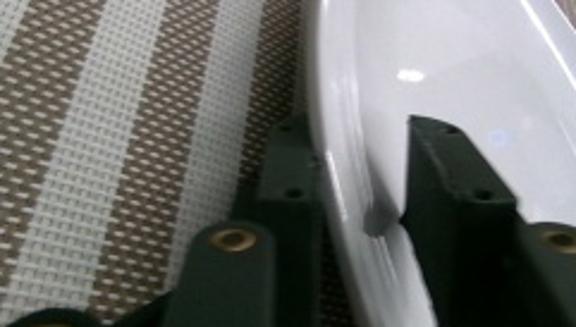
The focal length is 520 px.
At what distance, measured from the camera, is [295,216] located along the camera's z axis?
0.236 ft

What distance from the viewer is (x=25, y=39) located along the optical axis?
0.288 feet

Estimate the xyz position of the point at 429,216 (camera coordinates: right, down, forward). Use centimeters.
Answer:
(2.2, 0.8, 8.1)

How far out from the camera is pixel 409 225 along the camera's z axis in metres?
0.091

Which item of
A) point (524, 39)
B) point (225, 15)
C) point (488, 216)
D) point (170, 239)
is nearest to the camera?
point (488, 216)

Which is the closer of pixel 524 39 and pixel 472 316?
pixel 472 316

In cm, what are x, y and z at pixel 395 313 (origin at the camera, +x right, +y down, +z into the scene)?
(1.7, 2.3, 8.1)

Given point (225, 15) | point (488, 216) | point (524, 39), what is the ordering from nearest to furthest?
point (488, 216)
point (225, 15)
point (524, 39)

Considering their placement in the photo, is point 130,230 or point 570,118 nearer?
point 130,230

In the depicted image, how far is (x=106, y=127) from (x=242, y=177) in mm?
28

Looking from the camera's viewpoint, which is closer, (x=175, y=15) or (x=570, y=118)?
(x=175, y=15)

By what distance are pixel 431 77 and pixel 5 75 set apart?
11.7 centimetres

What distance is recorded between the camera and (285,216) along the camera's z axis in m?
0.072

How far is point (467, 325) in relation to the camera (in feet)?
0.248

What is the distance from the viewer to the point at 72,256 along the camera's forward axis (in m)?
0.082

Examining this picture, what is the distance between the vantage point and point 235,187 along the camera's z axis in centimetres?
10.4

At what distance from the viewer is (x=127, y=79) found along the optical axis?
0.097 meters

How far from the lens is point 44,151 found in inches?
3.31

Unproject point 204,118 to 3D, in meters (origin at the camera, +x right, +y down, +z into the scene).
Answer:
(-0.017, -0.009, 0.105)

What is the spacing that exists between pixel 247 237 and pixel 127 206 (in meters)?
0.031

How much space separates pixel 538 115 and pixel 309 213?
15.6cm

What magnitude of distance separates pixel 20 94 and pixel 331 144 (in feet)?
0.166
